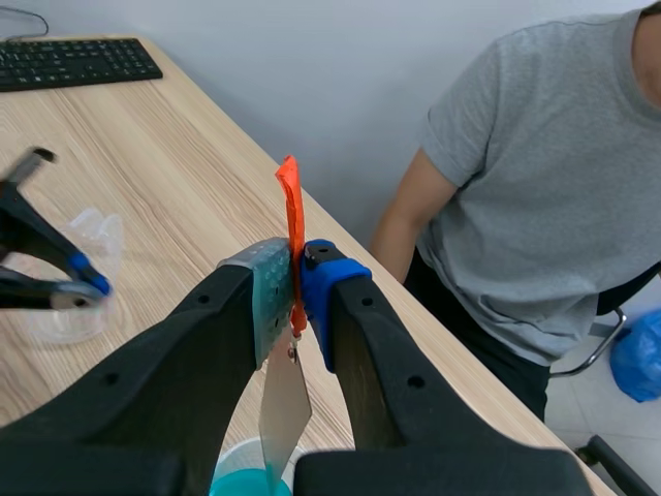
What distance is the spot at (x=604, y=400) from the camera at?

1484 mm

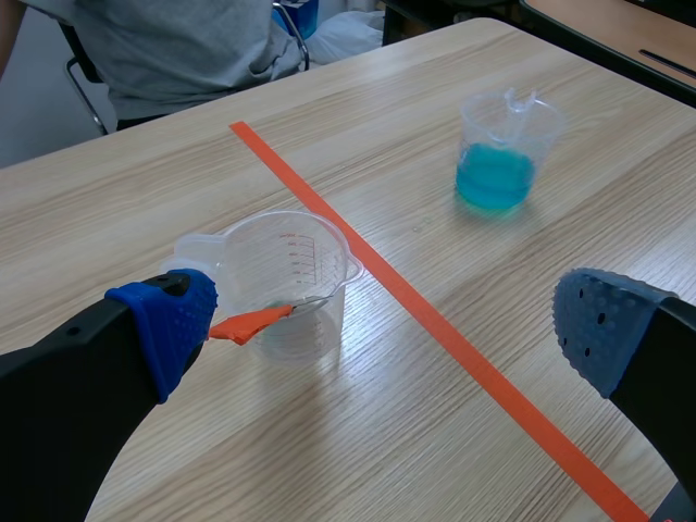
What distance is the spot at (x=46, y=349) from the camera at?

66 mm

